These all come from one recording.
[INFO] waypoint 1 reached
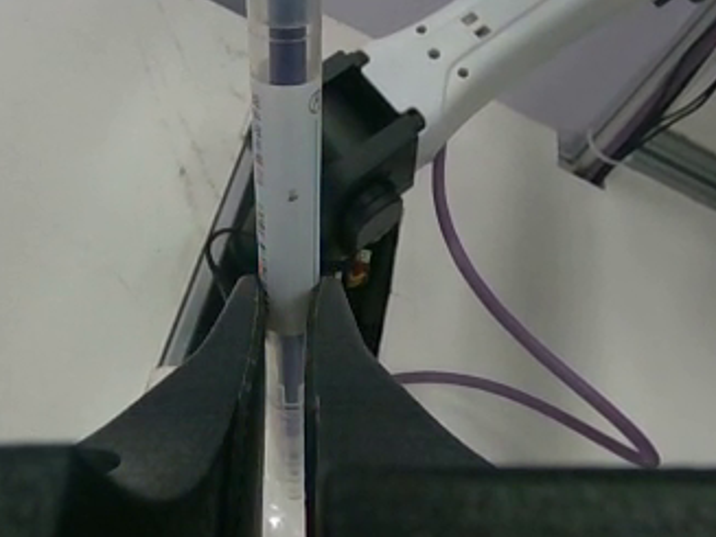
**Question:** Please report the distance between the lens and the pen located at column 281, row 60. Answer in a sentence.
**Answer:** Its depth is about 11.6 cm.

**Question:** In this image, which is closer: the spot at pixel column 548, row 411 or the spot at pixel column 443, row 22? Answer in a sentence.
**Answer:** The nearer one is the spot at pixel column 443, row 22.

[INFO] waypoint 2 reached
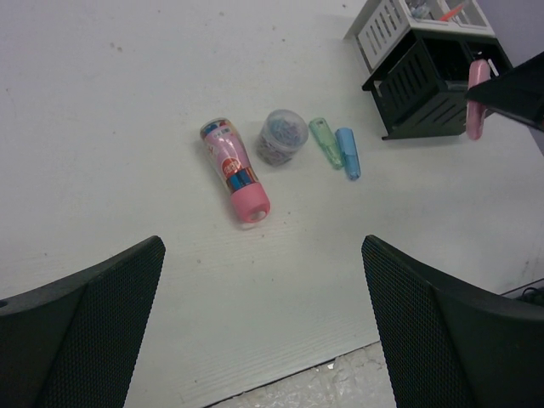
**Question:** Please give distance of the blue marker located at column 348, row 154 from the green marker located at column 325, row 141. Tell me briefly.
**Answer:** About 4.0 cm.

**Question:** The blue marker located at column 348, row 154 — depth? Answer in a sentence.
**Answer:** It's 50.2 cm away.

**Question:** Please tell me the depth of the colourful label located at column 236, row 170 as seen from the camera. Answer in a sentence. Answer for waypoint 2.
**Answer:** Its depth is about 39.8 cm.

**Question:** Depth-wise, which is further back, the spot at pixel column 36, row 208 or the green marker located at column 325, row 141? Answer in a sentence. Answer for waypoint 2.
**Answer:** The green marker located at column 325, row 141 is more distant.

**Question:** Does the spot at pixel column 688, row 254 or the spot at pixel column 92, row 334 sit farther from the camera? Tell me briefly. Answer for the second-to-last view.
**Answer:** Farther: the spot at pixel column 688, row 254

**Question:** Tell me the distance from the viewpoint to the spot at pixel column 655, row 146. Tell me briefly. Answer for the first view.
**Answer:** 88.1 cm, roughly.

